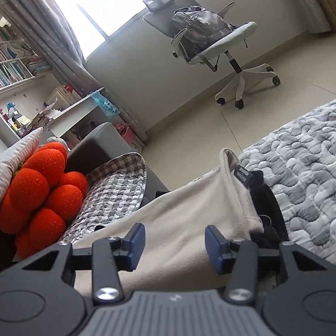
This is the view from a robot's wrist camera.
In this image, the depth of the spot at (120, 8) is roughly 171 cm.
From the look of it, the white pillow at (2, 167) is 55 cm from the camera.
Looking through the camera, the spot at (172, 168) is about 143 cm away.
Seen from the camera, the spot at (102, 221) lies at a depth of 54 cm.
Between the spot at (23, 159) and the spot at (79, 21), the one lying at greater depth is the spot at (79, 21).
From where the picture was taken, the spot at (28, 102) is about 164 cm away.
Taking depth into account, the spot at (102, 221) and the spot at (128, 6) are 202 cm apart.
The vector from the white pillow at (2, 167) to the spot at (120, 8) has a length of 189 cm.
